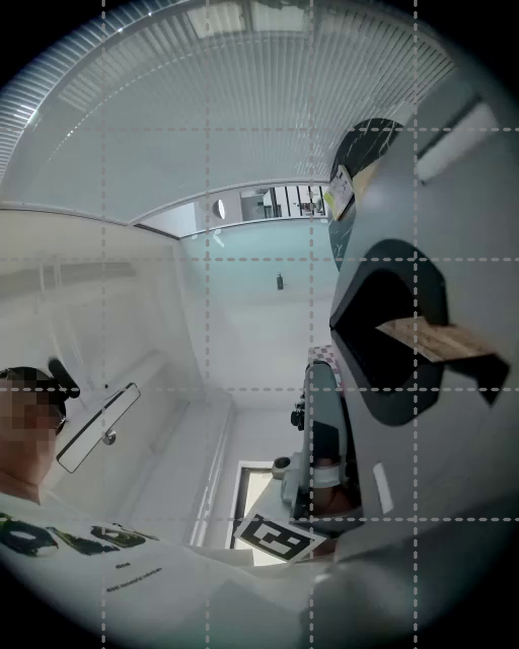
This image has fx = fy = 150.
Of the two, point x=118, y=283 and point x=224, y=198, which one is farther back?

point x=224, y=198

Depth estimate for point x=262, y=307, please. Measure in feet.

6.9 feet

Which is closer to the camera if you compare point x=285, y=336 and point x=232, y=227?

point x=232, y=227

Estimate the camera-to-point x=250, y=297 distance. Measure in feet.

6.8 feet

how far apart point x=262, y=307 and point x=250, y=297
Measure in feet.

0.7 feet

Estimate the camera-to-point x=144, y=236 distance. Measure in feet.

4.5 feet

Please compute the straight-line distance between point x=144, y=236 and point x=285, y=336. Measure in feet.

7.3 feet

